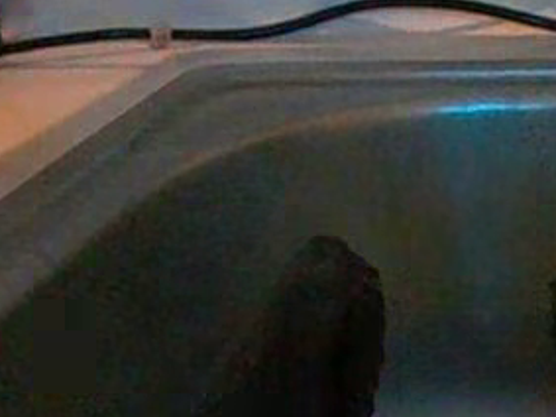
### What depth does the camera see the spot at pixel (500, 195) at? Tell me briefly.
The camera is 31.4 centimetres from the spot at pixel (500, 195).

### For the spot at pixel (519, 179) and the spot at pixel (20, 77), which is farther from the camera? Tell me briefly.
The farther one is the spot at pixel (20, 77).

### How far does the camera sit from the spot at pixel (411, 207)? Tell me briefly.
Estimated at 32.1 centimetres.

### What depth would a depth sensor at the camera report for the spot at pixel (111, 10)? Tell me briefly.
Estimated at 43.4 centimetres.

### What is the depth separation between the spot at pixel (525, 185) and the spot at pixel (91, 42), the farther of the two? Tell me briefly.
Around 12.0 centimetres, I think.

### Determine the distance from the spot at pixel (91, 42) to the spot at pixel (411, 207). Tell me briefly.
Around 20.4 centimetres.

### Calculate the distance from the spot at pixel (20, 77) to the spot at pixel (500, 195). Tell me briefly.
Looks like 23.9 centimetres.

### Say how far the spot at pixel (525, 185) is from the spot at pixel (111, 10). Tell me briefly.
roughly 24.2 centimetres

